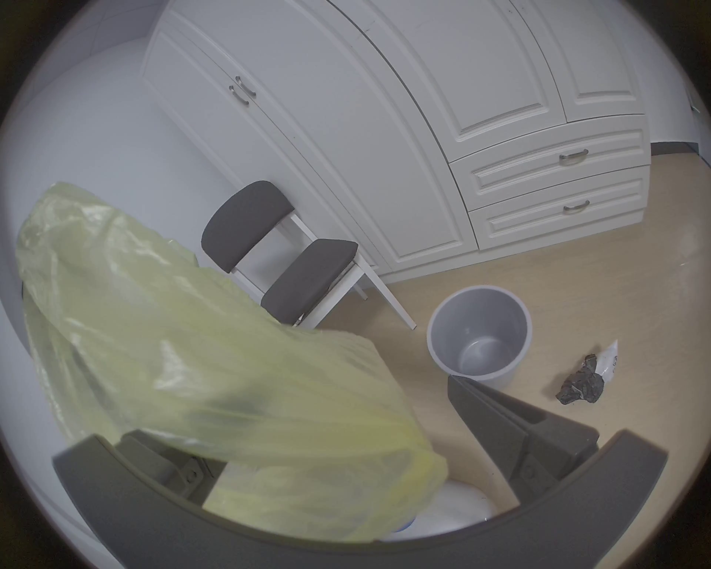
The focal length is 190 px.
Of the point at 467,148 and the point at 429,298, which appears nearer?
the point at 467,148

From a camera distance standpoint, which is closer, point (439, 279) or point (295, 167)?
point (295, 167)

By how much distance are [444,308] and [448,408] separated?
309mm

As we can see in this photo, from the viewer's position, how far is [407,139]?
1.521 ft

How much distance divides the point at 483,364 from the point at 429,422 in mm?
242

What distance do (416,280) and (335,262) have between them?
53.5 centimetres

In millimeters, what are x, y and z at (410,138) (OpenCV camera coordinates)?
(159, -422, 460)

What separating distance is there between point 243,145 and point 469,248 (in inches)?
38.87

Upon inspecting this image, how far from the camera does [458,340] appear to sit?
1.675ft

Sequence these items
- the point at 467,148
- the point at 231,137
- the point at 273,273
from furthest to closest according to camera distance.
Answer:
the point at 273,273, the point at 231,137, the point at 467,148

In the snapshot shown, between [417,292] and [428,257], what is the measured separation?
170 mm

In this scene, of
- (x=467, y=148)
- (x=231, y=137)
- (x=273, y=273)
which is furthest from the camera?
(x=273, y=273)

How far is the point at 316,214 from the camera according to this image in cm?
77.9

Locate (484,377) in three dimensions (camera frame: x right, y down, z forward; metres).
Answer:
(0.236, 0.168, 0.290)

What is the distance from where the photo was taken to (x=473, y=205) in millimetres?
551

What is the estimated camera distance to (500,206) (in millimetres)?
517

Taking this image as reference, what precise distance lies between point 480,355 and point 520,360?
0.283 metres

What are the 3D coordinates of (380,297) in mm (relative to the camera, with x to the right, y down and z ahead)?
(131, 64, 987)

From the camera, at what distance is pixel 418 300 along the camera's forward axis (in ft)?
2.705

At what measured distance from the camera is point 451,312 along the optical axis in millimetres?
463

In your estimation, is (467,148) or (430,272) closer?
(467,148)

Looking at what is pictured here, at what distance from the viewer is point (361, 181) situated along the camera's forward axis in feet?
2.017

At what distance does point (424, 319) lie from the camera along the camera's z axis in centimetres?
74.1
